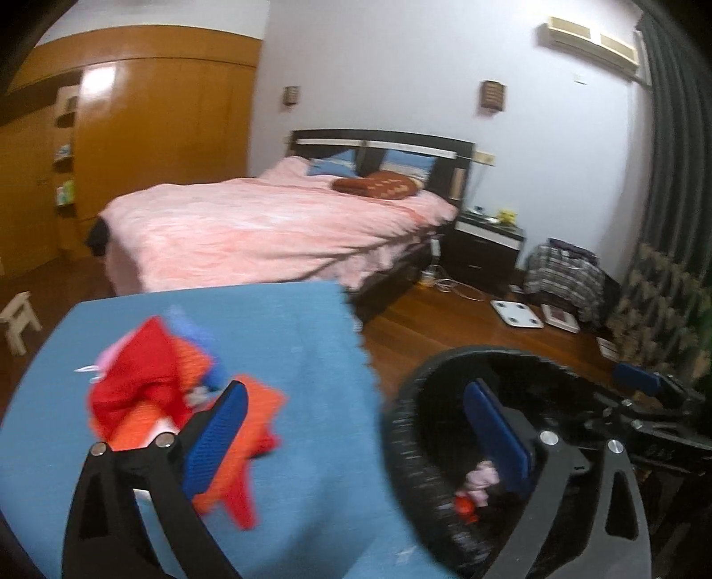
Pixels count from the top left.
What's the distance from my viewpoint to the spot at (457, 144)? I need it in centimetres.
176 centimetres.
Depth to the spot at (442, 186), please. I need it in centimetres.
191 centimetres.
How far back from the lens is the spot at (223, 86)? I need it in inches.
87 inches.
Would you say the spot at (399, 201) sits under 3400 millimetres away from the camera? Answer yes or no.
Yes.
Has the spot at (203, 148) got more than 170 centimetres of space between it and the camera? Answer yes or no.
Yes.
